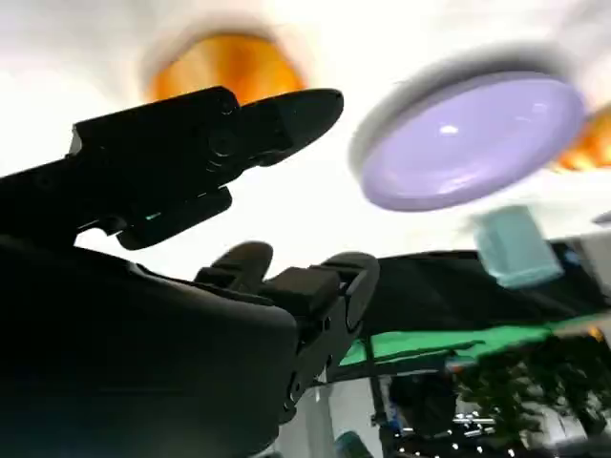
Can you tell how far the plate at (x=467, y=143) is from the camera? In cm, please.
35.7 cm.
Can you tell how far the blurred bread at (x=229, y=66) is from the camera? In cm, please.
21.0 cm.
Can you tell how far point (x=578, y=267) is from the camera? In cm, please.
106.6 cm.
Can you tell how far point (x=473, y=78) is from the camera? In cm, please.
26.3 cm.
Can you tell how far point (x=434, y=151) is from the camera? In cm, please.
36.0 cm.
